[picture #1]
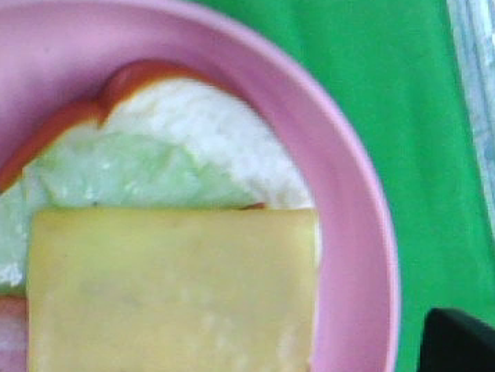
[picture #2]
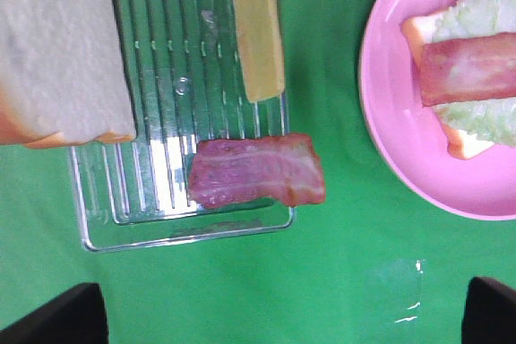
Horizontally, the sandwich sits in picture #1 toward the left.
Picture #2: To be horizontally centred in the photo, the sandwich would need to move left.
